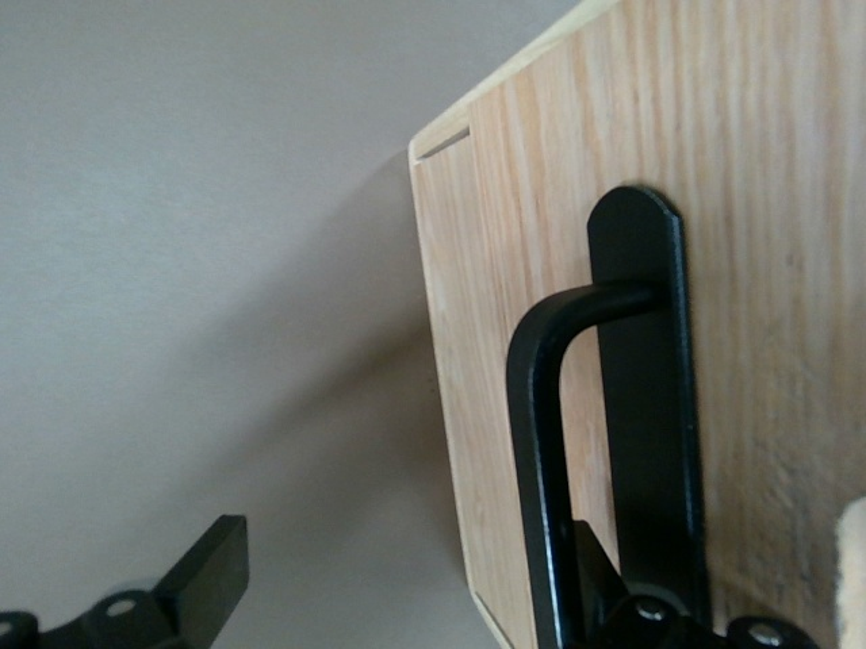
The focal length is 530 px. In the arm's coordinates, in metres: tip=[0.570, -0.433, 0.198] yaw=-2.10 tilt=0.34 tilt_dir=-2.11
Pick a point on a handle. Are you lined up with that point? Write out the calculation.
Handle: at (541, 407)
Going straight down, the gripper lands at: (320, 369)
Offset right in the picture ≈ 0.020 m
Offset up in the picture ≈ 0.044 m, ignoring height (the point only appears below the landing spot because of the viewpoint)
Picture right, in the arm's axes = (cos(yaw), sin(yaw)) = (cos(-2.10), sin(-2.10)) = (-0.505, -0.863)
Picture up, in the arm's axes = (-sin(yaw), cos(yaw)) = (0.863, -0.505)
Move = offset right · picture right + offset up · picture up = 0.020 · (-0.505, -0.863) + 0.044 · (0.863, -0.505) = (0.028, -0.039) m
Target = tip + move = (0.570, -0.433) + (0.028, -0.039) = (0.598, -0.472) m
Length of the move = √(0.028² + (-0.039)²) = 0.048 m
Lined up (within 0.02 m)? 0.048 ≥ 0.02, so no
